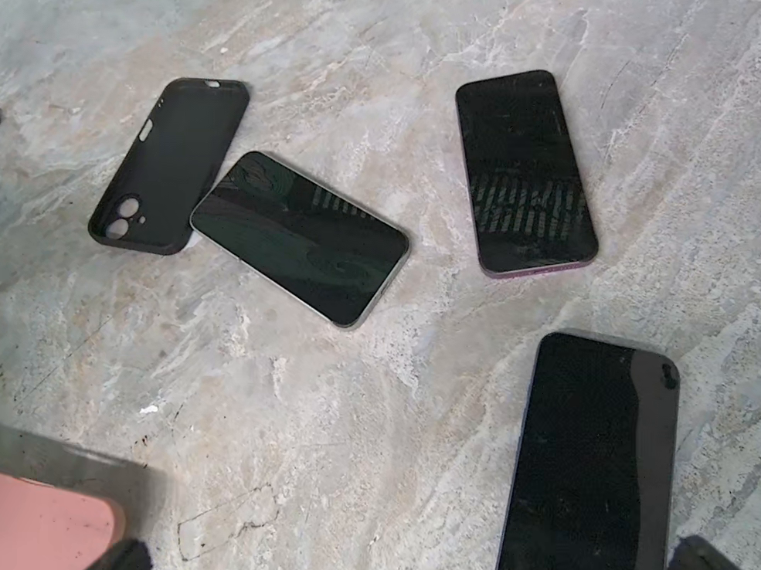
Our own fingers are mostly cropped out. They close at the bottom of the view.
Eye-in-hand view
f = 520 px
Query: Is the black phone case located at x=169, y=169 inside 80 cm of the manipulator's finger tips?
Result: Yes.
